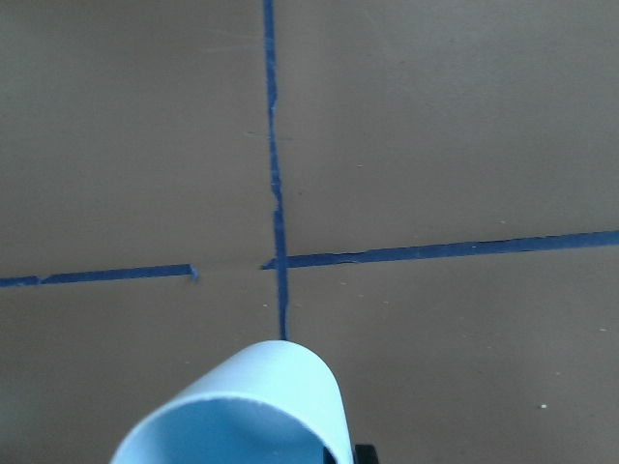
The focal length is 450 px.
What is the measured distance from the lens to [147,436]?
0.164 metres

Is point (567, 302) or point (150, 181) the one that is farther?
point (150, 181)

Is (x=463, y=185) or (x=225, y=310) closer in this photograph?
(x=463, y=185)

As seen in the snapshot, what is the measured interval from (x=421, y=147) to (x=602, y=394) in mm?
215

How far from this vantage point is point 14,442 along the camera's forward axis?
1.495 feet

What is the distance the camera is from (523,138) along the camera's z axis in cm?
33.1

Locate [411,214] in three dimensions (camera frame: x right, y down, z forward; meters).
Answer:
(0.079, -0.013, 0.351)

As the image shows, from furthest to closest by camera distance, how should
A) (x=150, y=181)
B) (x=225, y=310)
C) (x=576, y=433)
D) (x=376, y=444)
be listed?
(x=150, y=181)
(x=225, y=310)
(x=376, y=444)
(x=576, y=433)

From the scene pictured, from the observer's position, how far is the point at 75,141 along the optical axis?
0.461 meters

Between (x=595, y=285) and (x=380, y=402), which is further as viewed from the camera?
(x=380, y=402)

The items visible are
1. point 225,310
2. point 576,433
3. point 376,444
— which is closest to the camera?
point 576,433

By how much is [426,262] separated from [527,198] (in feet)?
0.284

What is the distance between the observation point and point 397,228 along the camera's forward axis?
0.354 meters

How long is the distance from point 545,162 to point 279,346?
0.251 metres

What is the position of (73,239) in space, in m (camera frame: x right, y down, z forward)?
(-0.239, 0.009, 0.452)

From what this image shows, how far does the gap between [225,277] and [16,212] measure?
261mm

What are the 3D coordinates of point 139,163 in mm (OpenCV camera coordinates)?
(-166, -65, 434)

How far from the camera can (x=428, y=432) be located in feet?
1.095

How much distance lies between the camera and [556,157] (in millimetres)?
324

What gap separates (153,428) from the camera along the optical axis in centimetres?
16.7

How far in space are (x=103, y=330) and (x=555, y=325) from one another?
0.393 meters

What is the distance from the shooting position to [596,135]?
31.7cm

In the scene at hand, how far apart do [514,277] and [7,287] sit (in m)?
0.495
